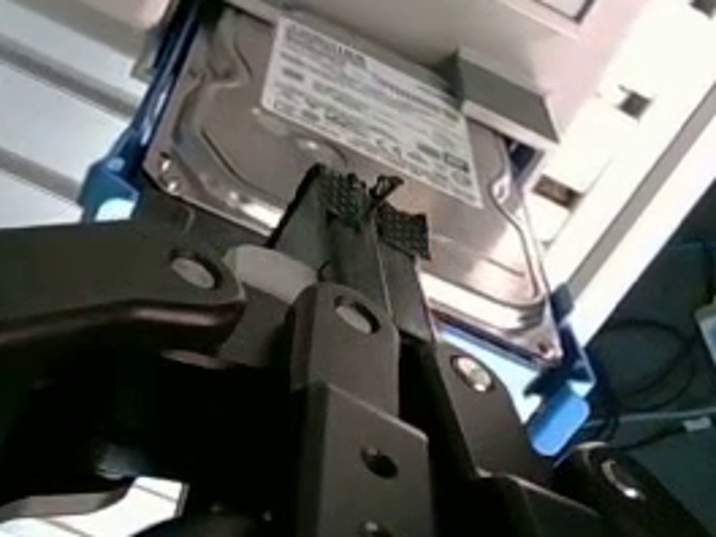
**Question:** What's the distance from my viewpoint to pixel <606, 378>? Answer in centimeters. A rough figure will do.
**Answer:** The camera is 142 centimeters from pixel <606, 378>.

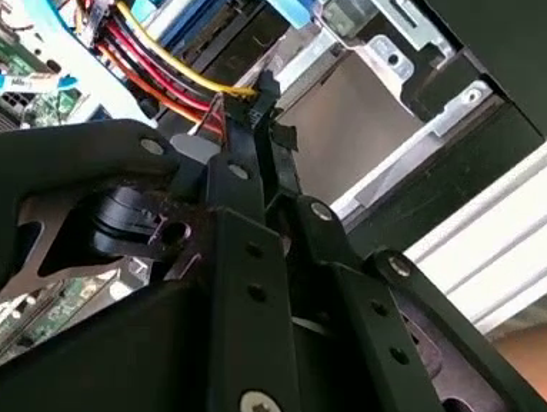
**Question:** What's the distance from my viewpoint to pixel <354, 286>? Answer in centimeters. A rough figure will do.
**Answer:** The camera is 10 centimeters from pixel <354, 286>.

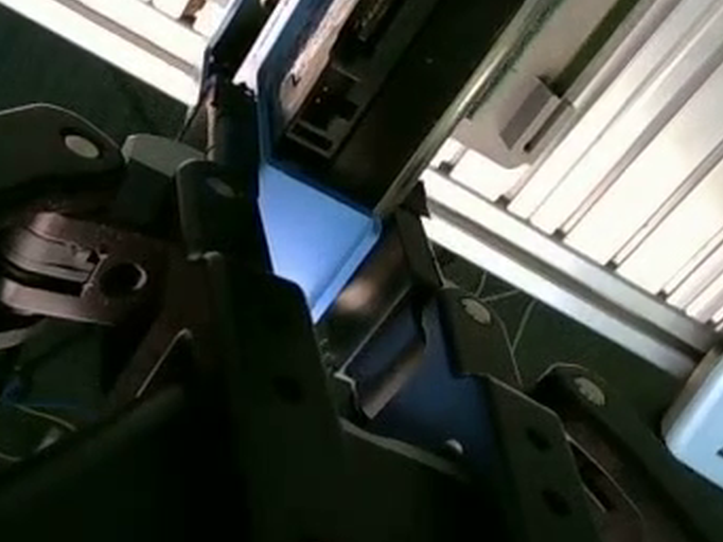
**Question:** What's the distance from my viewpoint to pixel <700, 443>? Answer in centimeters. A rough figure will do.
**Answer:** The camera is 53 centimeters from pixel <700, 443>.

